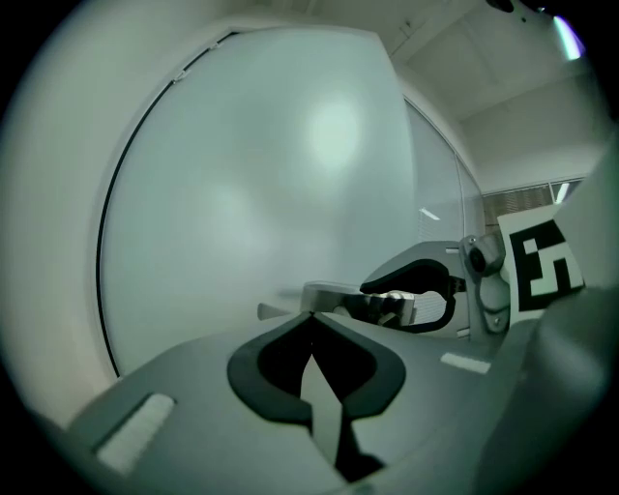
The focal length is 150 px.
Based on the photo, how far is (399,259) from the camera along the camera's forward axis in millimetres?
144

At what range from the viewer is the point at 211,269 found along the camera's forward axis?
0.35 metres

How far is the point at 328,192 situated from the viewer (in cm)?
47.2

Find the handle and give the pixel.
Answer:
(334, 299)

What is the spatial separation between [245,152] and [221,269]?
0.36m

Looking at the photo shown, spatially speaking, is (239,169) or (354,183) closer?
(239,169)

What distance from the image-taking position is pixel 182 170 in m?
0.32

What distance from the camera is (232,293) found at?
371 mm

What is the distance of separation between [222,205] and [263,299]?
0.29 meters

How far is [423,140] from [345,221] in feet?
3.07

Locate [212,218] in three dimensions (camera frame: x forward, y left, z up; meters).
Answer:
(0.355, 0.270, 0.077)

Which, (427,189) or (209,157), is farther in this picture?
(427,189)

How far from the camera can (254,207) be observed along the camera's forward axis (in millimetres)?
395

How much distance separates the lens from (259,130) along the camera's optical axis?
394 mm

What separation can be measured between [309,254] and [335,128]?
1.676 feet

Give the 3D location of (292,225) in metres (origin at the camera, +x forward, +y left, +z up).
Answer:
(0.433, 0.053, 0.061)

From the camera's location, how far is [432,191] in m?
0.71
